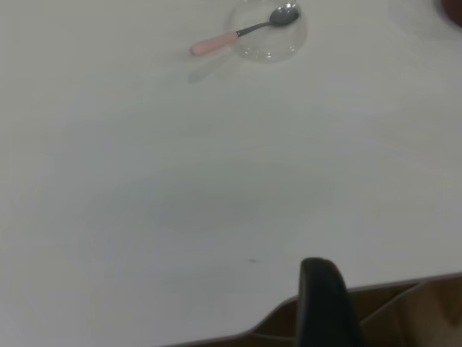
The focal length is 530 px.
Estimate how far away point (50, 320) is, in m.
0.457
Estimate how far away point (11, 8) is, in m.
0.600
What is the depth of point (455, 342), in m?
1.307
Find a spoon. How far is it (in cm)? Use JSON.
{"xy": [286, 15], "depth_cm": 58.4}
